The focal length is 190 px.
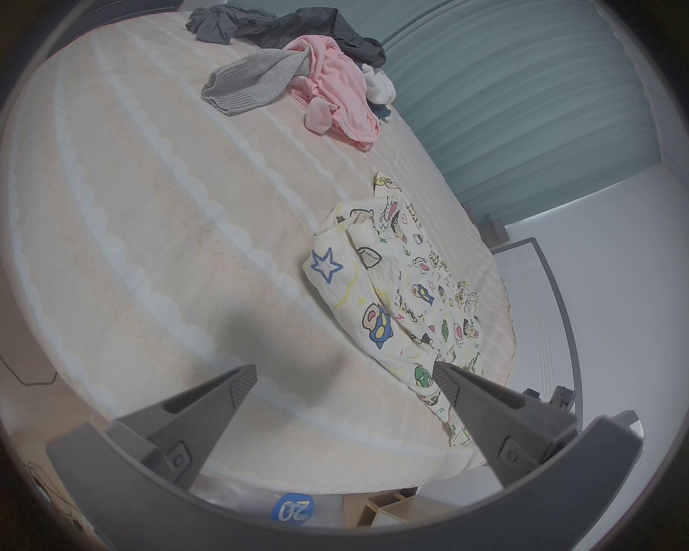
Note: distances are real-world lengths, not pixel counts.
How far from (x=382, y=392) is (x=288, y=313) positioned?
0.473 ft

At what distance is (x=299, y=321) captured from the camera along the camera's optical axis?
0.498ft

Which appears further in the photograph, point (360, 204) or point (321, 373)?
point (360, 204)

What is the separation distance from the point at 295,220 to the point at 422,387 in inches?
10.02

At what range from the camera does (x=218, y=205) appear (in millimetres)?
129

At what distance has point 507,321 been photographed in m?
0.693

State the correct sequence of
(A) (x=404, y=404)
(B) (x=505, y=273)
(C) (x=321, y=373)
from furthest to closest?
(B) (x=505, y=273) → (A) (x=404, y=404) → (C) (x=321, y=373)

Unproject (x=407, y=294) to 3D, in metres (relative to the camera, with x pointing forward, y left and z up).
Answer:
(0.277, -0.097, -0.029)

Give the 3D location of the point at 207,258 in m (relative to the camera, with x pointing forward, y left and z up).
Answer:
(0.115, 0.098, 0.012)

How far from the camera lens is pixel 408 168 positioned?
51.3 centimetres

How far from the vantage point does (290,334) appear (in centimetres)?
14.3

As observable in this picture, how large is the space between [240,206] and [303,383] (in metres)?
0.158

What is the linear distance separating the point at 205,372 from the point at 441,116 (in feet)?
5.418

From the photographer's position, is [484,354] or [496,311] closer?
[484,354]

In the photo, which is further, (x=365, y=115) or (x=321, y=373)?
(x=365, y=115)

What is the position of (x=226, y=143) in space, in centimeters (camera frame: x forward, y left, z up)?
(14.4, 11.9, 13.4)

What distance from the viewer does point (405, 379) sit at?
0.201m

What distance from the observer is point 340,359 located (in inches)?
6.61

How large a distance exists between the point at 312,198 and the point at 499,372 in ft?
2.819

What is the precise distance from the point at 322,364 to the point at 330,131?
1.158 feet

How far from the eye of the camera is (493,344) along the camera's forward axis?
55.0 cm

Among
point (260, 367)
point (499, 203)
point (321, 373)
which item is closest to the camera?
point (260, 367)

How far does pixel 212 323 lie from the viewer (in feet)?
0.351
